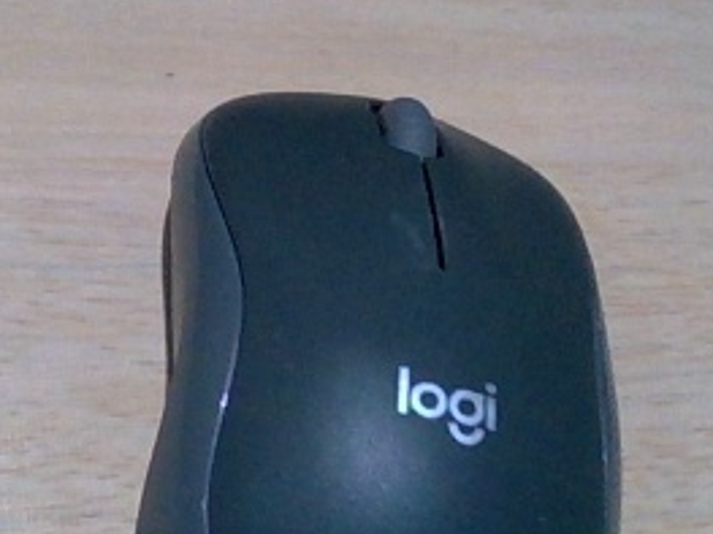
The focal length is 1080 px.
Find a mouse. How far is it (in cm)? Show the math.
Position in the image: (378, 435)
Opposite edges: (159, 426), (620, 476)
Size in pixels = sqrt((620 - 159)^2 + (476 - 426)^2) = 464 px
True size: about 5.1 cm
Distance from the camera = focal length * true size / size in pixels = 1080 * 5.1 / 464 = 11.9 cm
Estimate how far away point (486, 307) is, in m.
0.12
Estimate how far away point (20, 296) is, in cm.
14.7
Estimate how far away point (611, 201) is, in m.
0.18
